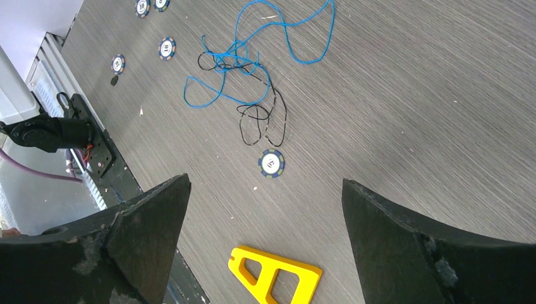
Query: If I add a logo on one half, which half makes it overlap the poker chip at pixel column 166, row 47, left or right?
Result: left
Query: Would it be false to say the poker chip at pixel column 166, row 47 is to the right of the blue-rimmed chip at pixel column 270, row 161 from the camera's view?
Result: yes
